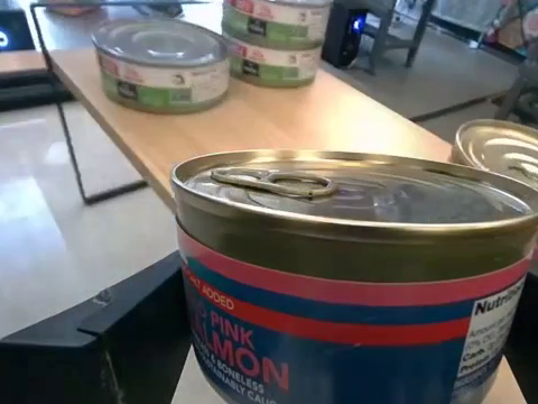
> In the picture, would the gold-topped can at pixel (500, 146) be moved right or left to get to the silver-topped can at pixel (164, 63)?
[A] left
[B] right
[A] left
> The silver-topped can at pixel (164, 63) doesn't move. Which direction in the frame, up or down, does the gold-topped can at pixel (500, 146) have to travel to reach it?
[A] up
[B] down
[A] up
